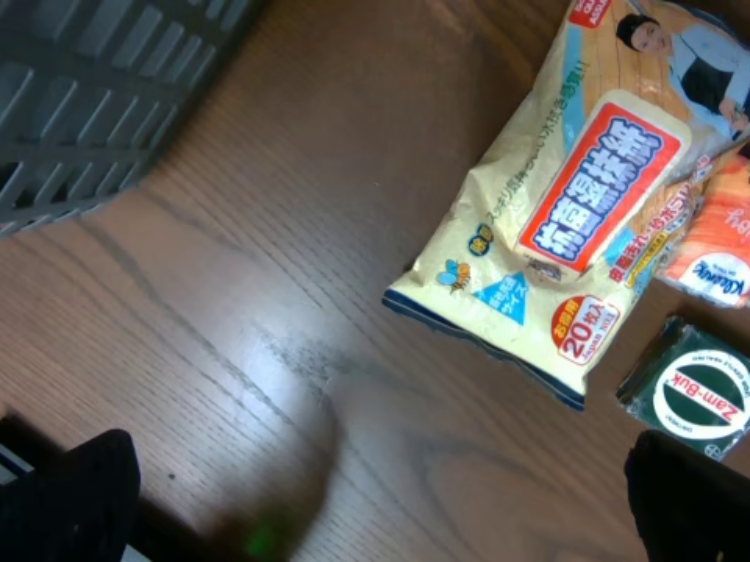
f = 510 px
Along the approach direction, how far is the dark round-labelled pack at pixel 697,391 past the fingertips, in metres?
0.161 m

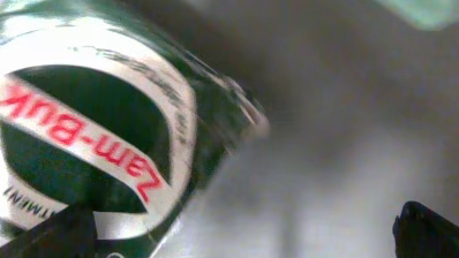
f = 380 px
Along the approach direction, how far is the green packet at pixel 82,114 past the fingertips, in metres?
0.005 m

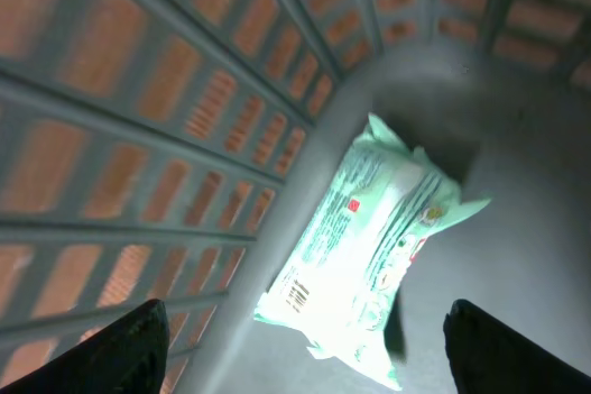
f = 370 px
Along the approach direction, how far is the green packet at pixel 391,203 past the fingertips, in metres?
0.083 m

